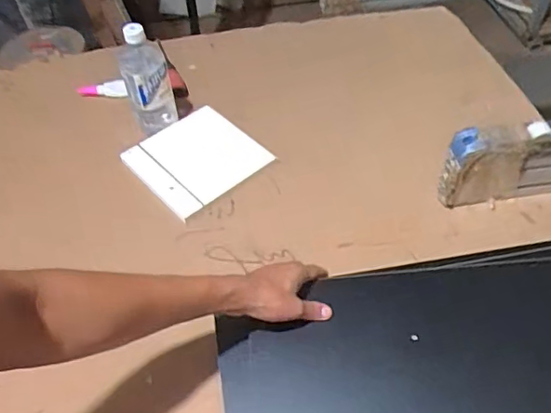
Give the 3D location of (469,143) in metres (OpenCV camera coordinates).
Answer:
(0.275, -0.089, 0.768)

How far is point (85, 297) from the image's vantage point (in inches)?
18.73

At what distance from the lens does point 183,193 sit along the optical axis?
34.21 inches

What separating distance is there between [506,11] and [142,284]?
2.344m

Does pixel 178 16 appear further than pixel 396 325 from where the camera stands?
Yes

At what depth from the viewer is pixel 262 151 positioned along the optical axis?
909 millimetres

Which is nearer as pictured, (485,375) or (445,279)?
(485,375)

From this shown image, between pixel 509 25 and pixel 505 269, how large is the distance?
6.743 ft

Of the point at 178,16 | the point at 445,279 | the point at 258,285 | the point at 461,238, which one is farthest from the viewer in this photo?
the point at 178,16

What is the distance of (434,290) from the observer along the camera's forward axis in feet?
2.258

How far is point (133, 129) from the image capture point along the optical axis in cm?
100.7

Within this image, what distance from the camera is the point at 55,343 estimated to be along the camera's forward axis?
43.8cm

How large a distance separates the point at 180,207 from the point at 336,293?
30.6 cm

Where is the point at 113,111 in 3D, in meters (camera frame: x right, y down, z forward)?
(-0.311, -0.182, 1.038)

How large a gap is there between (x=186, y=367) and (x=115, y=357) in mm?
94

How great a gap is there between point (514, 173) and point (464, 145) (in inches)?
3.72

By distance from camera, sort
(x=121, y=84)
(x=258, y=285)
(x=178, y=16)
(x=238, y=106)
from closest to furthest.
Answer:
1. (x=258, y=285)
2. (x=121, y=84)
3. (x=238, y=106)
4. (x=178, y=16)

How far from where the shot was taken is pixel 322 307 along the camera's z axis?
67.3 cm

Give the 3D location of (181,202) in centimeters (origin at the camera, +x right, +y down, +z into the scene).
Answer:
(-14.9, -0.7, 86.2)

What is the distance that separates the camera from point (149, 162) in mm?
908

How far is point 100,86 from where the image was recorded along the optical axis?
3.437 ft

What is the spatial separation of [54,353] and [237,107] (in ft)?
2.957
